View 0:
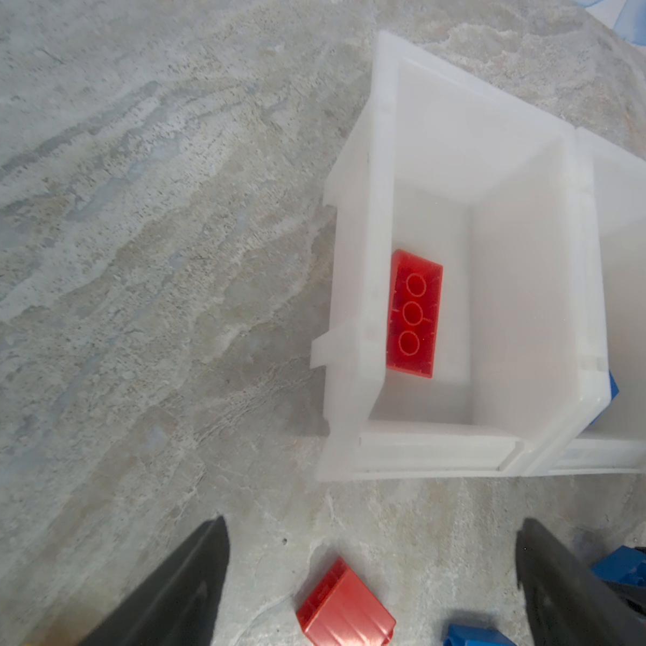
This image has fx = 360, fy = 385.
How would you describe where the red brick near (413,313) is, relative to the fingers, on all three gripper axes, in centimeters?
right 2.6; up 0.2; forward 13.0
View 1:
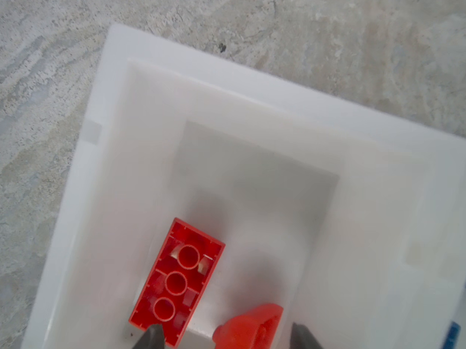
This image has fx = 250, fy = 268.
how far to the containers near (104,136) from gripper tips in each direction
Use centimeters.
left 4.1; up 6.6; forward 2.4
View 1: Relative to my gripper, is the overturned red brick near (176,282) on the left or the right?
left
